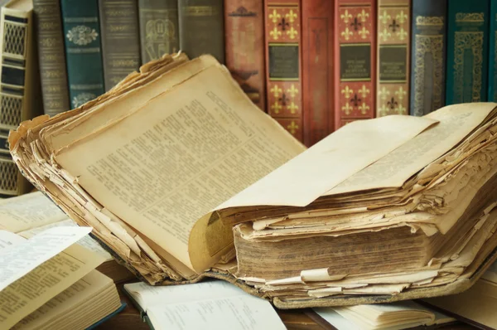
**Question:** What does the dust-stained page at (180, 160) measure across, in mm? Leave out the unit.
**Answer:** 161

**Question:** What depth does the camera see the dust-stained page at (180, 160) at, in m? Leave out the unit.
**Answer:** 0.930

